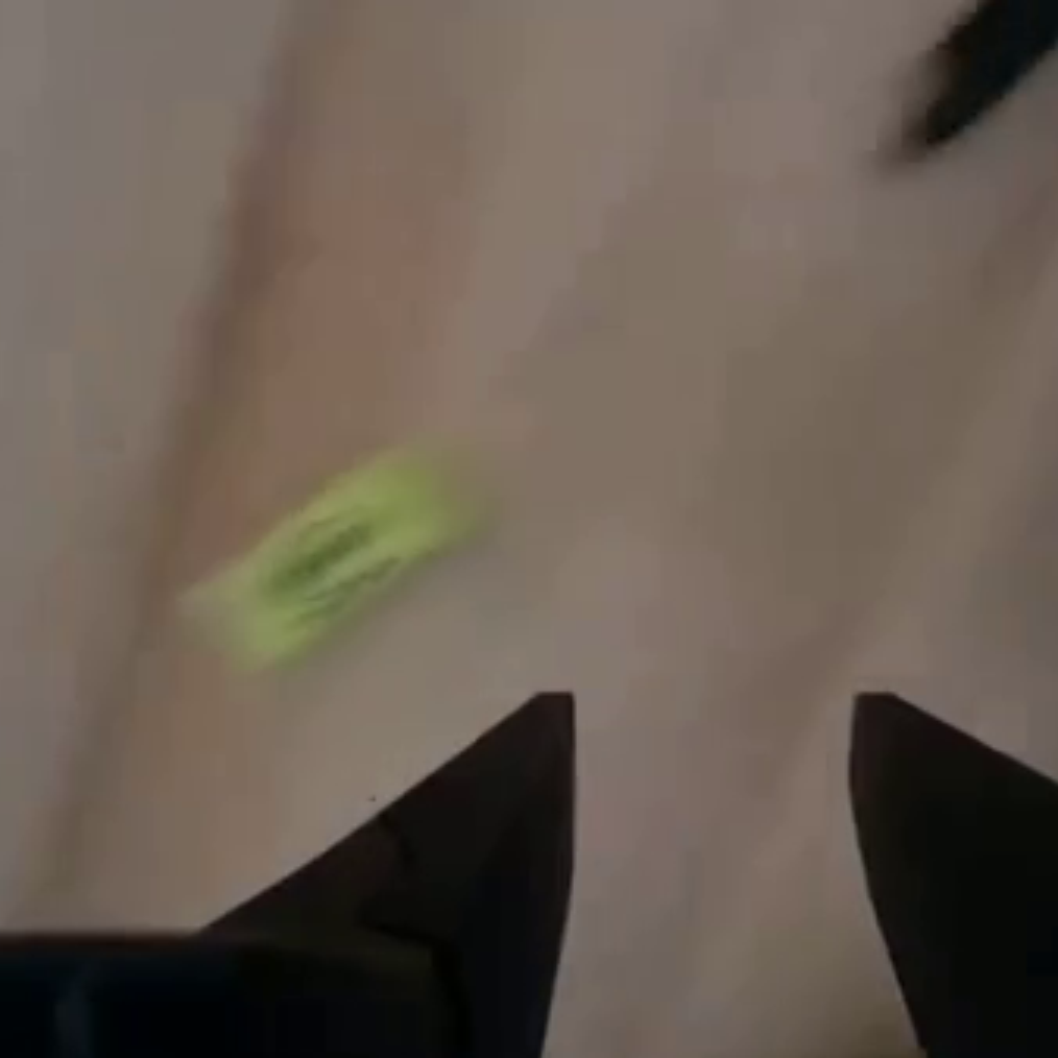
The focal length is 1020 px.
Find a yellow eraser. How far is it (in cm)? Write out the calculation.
Location: (330, 561)
Opposite edges: (218, 643), (446, 472)
Size in pixels = sqrt((446 - 218)^2 + (643 - 472)^2) = 285 px
Actual size ≈ 5.9 cm
Distance = focal length * actual size / size in pixels = 1020 * 5.9 / 285 = 21.1 cm
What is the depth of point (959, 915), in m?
0.078
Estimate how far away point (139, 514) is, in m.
0.199
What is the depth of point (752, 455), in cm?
19.5
